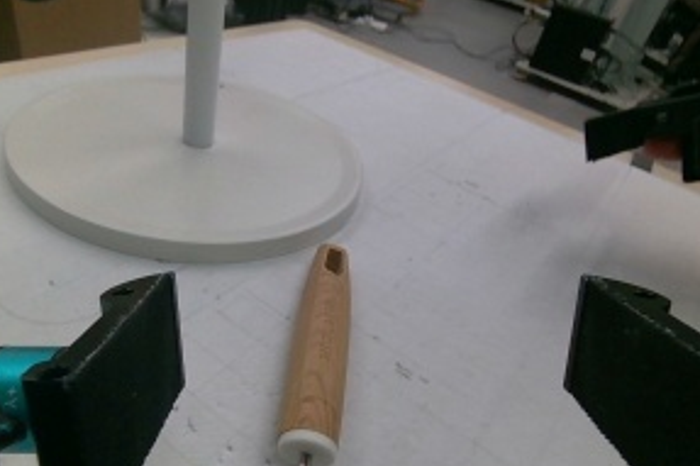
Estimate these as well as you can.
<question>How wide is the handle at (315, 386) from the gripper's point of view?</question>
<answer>2.1 cm.</answer>
